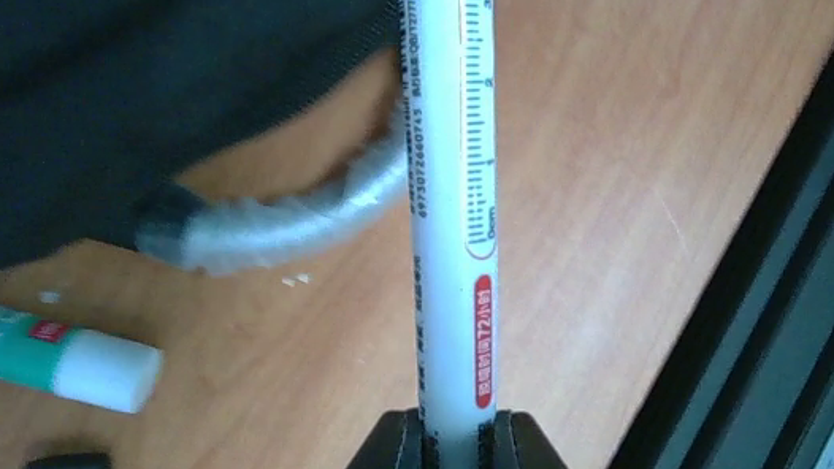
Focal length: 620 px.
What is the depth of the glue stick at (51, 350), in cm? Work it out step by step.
Physical span ≈ 1.8 cm
Opposite edges: (41, 389), (59, 323)
Apparent span = sqrt((59 - 41)^2 + (389 - 323)^2) = 68 px
Depth = focal length * physical span / apparent span = 620 * 1.8 / 68 = 16.4 cm
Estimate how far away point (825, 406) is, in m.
0.232
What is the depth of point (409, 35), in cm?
7.8
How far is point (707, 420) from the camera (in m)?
0.224
